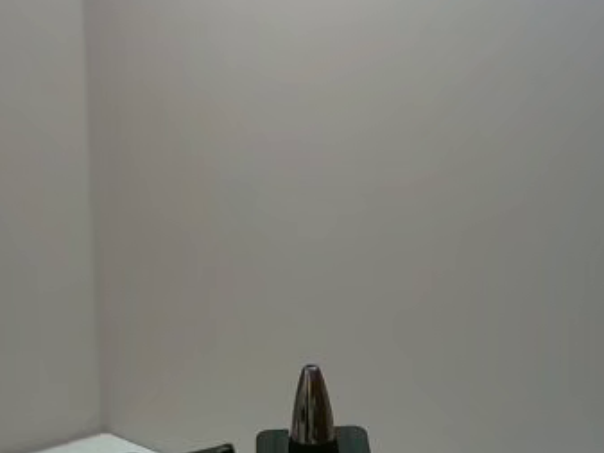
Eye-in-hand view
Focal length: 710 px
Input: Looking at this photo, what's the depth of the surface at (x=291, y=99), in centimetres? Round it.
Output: 71 cm
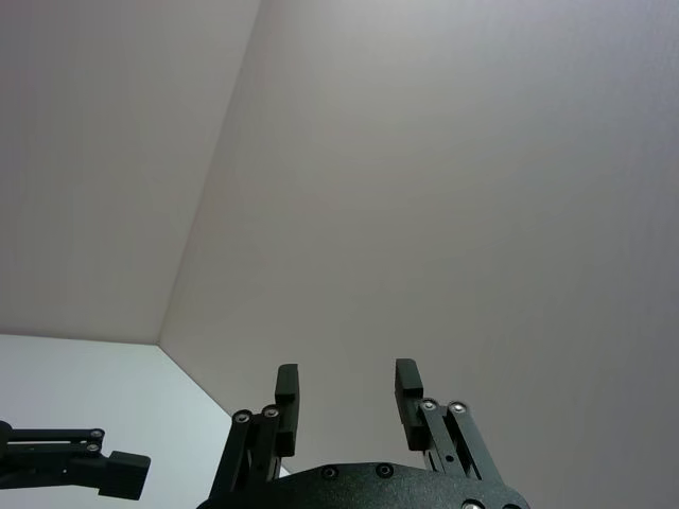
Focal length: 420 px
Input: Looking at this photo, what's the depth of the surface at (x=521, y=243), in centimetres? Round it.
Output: 38 cm
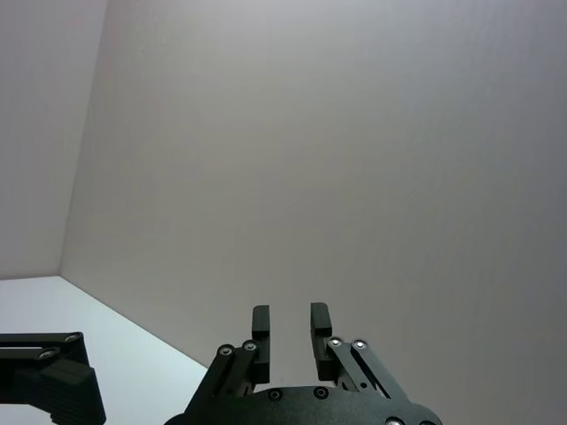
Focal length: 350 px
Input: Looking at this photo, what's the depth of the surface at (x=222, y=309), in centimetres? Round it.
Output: 56 cm
